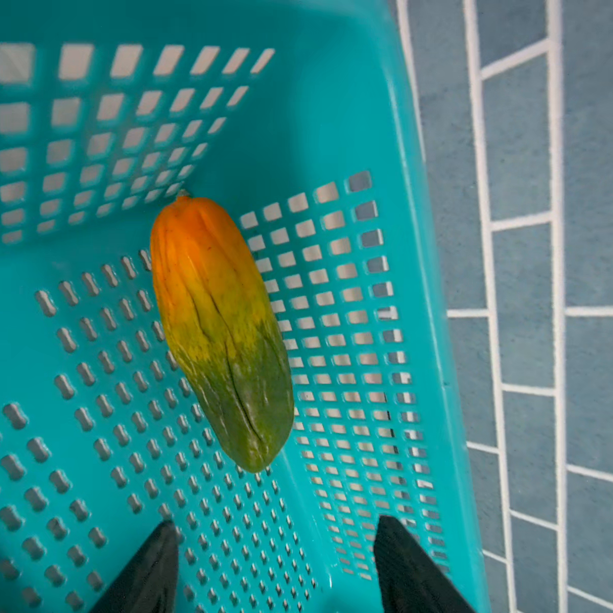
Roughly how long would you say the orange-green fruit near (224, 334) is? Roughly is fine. roughly 124 mm
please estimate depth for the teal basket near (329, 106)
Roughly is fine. roughly 124 mm
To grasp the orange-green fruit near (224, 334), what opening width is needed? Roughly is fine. roughly 49 mm
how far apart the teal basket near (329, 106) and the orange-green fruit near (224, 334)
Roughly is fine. roughly 90 mm
